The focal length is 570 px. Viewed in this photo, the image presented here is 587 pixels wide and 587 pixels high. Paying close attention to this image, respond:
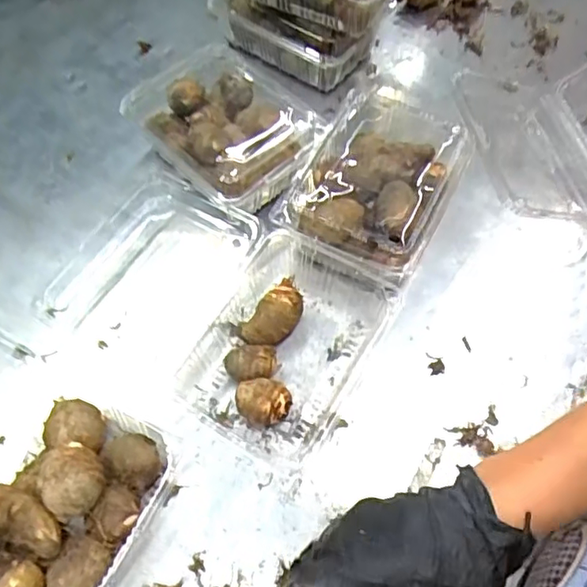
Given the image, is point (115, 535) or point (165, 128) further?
point (165, 128)

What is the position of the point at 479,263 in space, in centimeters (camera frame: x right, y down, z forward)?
(17.7, -2.9, 54.4)

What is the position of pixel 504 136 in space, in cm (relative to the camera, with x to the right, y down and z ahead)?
(22.0, -16.4, 59.7)

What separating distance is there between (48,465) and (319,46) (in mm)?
482

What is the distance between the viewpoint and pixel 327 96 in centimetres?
64.8

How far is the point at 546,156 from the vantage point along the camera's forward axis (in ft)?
1.885

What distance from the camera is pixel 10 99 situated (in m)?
0.655

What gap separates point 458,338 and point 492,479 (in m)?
0.193

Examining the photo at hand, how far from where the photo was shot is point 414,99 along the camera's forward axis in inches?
25.38

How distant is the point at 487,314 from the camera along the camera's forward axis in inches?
20.08

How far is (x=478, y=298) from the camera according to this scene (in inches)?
20.48

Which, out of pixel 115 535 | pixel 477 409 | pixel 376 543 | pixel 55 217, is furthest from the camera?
pixel 55 217

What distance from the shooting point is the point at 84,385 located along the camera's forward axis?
0.496 m

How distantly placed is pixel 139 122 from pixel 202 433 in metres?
0.315

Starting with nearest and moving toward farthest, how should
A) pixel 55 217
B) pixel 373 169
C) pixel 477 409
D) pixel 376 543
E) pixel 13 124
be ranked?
pixel 376 543 → pixel 477 409 → pixel 373 169 → pixel 55 217 → pixel 13 124

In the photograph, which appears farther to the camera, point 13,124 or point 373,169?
point 13,124

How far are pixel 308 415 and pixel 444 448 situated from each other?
0.111 m

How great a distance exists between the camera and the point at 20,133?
0.630 meters

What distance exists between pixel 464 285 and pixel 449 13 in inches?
15.51

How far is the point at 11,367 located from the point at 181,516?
19.6cm

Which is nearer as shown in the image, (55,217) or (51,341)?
(51,341)

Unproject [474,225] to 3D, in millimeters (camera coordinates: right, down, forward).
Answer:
(176, -66, 557)

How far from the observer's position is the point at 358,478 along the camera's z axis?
0.440m
